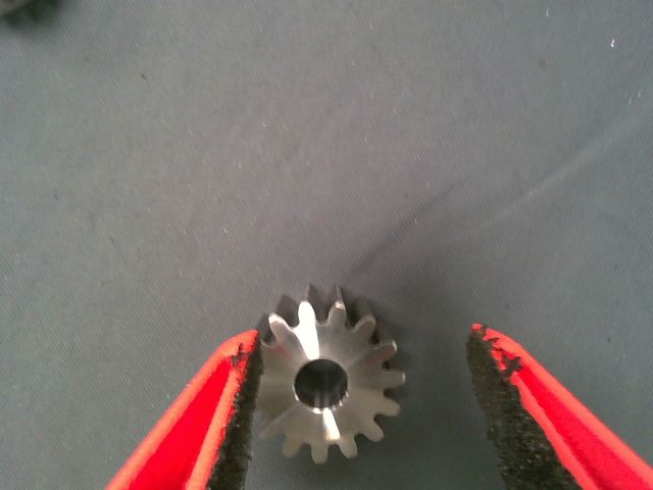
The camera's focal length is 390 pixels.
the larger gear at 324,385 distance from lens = 5 in
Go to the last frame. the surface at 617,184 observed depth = 6 in
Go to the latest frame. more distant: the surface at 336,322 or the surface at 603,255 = the surface at 603,255
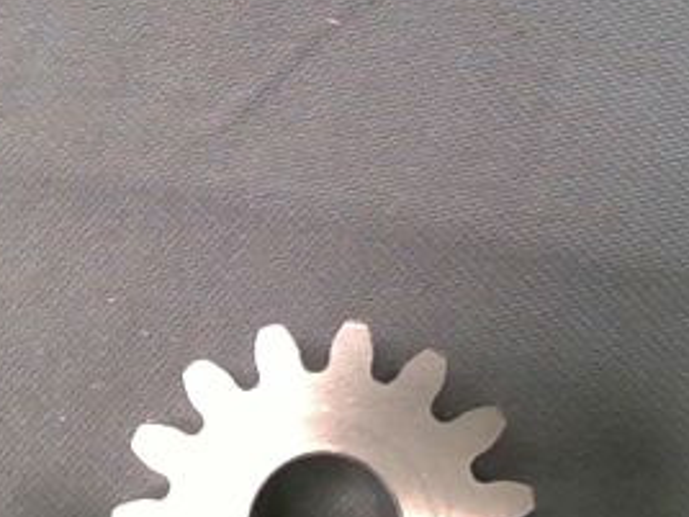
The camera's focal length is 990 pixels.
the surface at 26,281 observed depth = 5 in
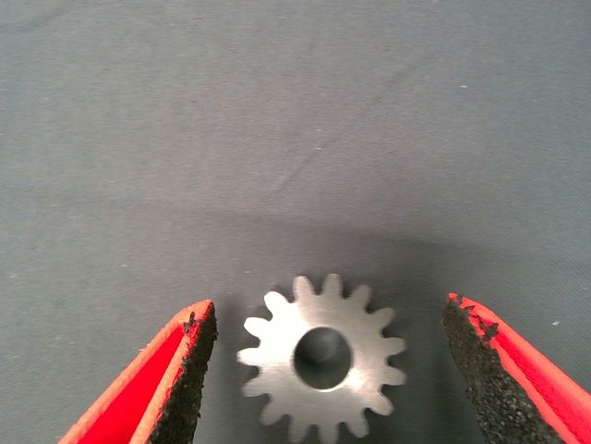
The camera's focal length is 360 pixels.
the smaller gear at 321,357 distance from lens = 4 in
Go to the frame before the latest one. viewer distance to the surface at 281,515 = 5 in
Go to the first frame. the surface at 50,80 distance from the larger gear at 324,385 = 6 in
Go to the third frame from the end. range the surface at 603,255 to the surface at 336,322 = 4 in
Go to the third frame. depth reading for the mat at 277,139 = 5 in
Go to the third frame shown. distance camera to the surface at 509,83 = 5 in
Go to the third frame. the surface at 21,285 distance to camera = 4 in
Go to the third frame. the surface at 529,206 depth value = 5 in
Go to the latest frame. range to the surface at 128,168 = 5 in
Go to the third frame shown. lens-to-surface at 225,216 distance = 5 in
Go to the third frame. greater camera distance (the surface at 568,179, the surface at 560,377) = the surface at 568,179
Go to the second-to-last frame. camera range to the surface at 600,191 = 5 in
